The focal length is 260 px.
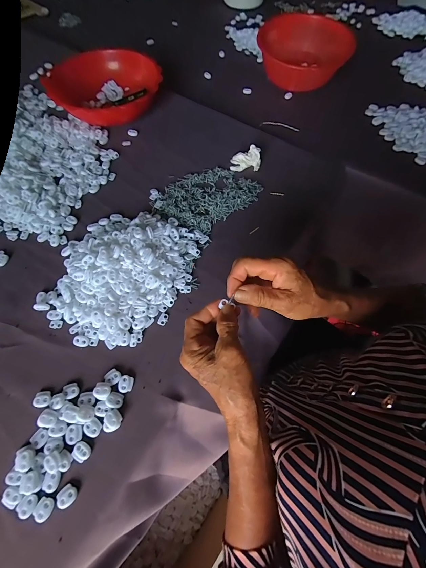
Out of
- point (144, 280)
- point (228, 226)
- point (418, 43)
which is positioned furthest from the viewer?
point (418, 43)

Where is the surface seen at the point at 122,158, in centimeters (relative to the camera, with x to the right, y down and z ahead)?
(-19.5, -27.0, 56.6)

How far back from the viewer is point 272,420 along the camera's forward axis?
1.012 ft

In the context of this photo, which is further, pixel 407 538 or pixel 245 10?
pixel 245 10

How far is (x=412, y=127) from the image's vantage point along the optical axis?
0.608 metres

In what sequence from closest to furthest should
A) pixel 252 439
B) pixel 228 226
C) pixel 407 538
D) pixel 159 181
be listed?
pixel 407 538 → pixel 252 439 → pixel 228 226 → pixel 159 181

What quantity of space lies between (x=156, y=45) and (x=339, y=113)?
612mm

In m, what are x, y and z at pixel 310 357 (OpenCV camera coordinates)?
(0.166, 0.126, 0.447)

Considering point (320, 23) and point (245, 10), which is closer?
point (320, 23)

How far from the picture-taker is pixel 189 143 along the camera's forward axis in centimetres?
59.0

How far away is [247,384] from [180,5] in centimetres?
125.4

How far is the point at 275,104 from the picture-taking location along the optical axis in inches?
29.44

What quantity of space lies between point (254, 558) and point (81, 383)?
0.276 metres

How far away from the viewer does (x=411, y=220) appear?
22.75 inches

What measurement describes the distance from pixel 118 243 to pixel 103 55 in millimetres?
525

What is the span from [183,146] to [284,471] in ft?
1.998

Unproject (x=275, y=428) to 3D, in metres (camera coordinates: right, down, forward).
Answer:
(0.067, 0.153, 0.280)

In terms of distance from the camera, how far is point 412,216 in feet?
1.870

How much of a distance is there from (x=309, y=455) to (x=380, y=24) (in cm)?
132.0

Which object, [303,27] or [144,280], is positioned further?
[303,27]

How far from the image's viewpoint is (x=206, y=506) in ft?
2.271

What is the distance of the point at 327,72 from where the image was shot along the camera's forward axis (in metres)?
0.638

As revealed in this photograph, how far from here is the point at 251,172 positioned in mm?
550
